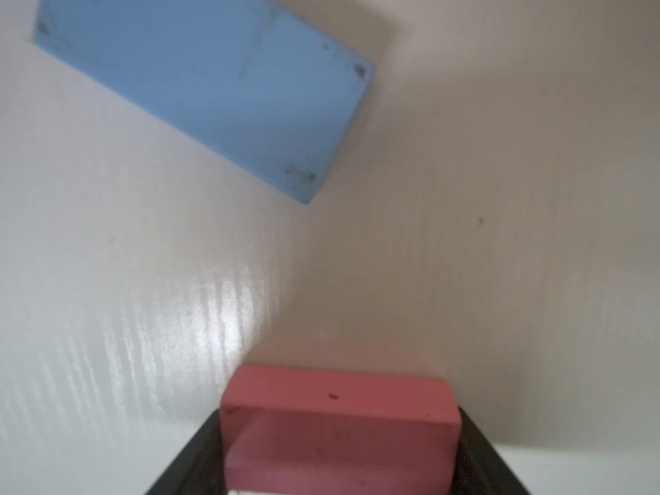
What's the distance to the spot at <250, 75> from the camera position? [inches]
2.5 inches
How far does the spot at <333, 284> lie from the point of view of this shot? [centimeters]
8.8 centimeters
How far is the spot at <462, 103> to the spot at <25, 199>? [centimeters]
10.9 centimeters
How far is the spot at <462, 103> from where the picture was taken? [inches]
3.0 inches
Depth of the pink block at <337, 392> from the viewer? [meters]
0.082 meters
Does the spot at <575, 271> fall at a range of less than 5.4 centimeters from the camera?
no
